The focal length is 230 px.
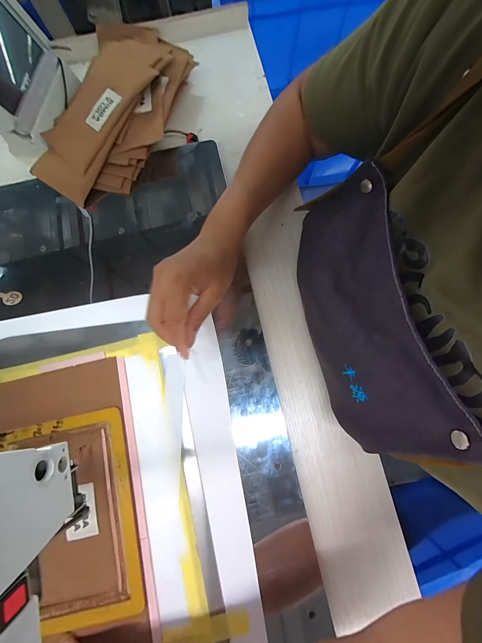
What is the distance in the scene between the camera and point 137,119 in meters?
0.34

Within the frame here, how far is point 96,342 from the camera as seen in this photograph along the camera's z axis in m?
0.32

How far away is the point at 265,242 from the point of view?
0.35 metres

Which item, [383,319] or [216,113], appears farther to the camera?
[216,113]

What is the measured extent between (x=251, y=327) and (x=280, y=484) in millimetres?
204

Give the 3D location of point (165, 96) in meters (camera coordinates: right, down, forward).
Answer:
(-0.118, -0.353, 0.360)

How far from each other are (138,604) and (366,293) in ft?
1.38

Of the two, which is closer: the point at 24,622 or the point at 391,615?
the point at 24,622

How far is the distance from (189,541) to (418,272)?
374 millimetres

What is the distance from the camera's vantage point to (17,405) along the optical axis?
1.042 ft

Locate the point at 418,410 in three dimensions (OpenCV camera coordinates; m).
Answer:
(0.143, 0.072, 0.185)

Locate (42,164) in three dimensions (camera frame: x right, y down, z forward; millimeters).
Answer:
(-313, -247, 361)

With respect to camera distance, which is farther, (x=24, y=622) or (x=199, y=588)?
(x=199, y=588)

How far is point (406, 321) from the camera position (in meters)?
0.17

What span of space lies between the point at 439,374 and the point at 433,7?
240mm

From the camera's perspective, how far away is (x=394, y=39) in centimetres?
17.2

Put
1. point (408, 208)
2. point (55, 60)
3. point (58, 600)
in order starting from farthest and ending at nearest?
point (55, 60), point (58, 600), point (408, 208)

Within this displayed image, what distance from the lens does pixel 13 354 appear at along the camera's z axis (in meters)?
0.32

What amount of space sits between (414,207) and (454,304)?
0.08 metres

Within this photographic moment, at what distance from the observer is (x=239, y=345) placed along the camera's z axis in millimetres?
316

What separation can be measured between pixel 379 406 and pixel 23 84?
2.103 feet

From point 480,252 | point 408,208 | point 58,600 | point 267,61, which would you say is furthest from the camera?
point 267,61

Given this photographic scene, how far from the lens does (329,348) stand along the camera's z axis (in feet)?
0.87
